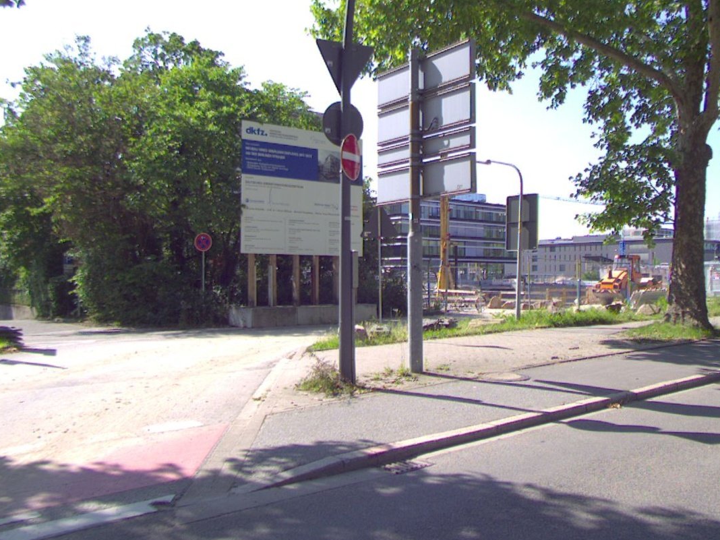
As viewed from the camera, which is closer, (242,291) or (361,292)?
(242,291)

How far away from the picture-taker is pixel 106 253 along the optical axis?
23591mm

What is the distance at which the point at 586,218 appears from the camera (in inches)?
683

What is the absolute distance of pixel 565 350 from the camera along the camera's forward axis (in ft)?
40.9

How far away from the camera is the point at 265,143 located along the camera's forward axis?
22.5m

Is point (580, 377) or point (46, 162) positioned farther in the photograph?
point (46, 162)

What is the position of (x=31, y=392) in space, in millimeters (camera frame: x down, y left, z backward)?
(1431, 4017, -8142)

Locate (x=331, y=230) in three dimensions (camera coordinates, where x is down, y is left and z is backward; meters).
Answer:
(-1.39, 1.03, -24.08)

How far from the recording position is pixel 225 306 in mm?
23068

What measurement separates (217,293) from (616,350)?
46.5 ft

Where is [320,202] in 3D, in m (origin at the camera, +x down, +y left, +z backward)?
(-2.30, 1.41, -23.79)

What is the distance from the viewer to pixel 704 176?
16363 millimetres

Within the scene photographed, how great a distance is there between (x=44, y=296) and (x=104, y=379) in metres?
23.9

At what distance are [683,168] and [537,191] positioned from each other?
361cm

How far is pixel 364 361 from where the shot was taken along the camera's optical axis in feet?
35.9

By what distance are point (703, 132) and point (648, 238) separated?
9.33 feet

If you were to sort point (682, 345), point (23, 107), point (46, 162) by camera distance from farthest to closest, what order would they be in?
point (46, 162)
point (23, 107)
point (682, 345)

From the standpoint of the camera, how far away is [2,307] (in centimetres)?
4061

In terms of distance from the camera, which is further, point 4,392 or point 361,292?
point 361,292

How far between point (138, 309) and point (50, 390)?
15.4 metres

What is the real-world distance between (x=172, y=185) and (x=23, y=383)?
17262 mm

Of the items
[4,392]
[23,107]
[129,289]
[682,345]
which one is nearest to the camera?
[4,392]

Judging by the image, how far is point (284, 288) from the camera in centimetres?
2570
